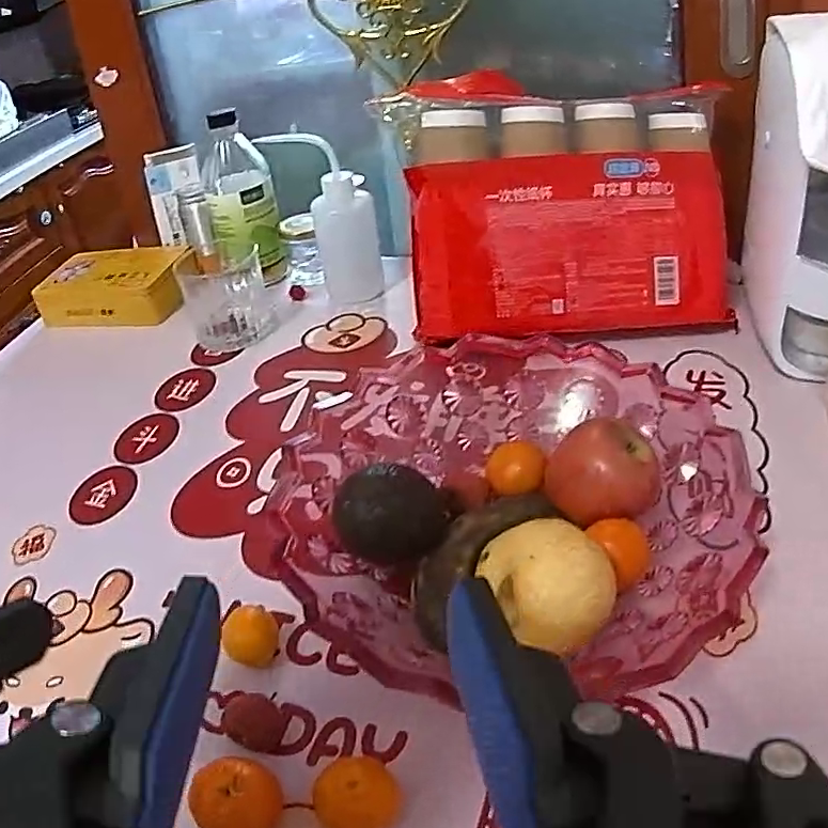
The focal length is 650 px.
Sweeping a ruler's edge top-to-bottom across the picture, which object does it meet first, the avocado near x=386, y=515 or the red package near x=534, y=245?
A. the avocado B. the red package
B. the red package
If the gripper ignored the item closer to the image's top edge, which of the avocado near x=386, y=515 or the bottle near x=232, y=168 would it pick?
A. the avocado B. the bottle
A. the avocado
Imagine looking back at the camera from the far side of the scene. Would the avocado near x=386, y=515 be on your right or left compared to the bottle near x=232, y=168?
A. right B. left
B. left
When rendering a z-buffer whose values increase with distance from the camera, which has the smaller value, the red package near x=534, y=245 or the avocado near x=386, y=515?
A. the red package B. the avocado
B. the avocado
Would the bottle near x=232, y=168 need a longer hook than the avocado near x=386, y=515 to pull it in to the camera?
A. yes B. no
A. yes
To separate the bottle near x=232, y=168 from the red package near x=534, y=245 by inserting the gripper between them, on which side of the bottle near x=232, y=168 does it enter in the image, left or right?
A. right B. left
A. right
